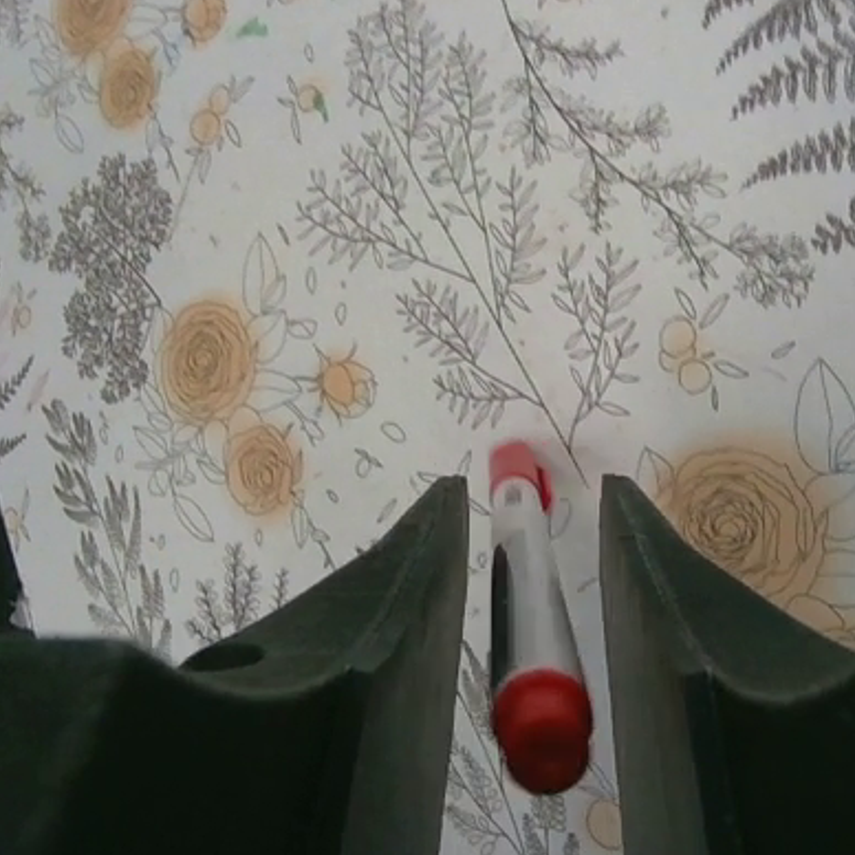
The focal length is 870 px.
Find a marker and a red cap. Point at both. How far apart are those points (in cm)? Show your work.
Marker: pixel (534, 662), depth ~ 8.4 cm
Red cap: pixel (545, 704), depth ~ 7.8 cm
Gap in the image plane ~ 0.2 cm
Depth gap = 8.4 - 7.8 = 0.6 cm
Total distance = sqrt(gap in the image plane**2 + depth gap**2) = sqrt(0.2**2 + 0.6**2) = 0.6 cm
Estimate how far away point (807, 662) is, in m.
0.08
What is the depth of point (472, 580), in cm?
22.9
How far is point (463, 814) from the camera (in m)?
0.22
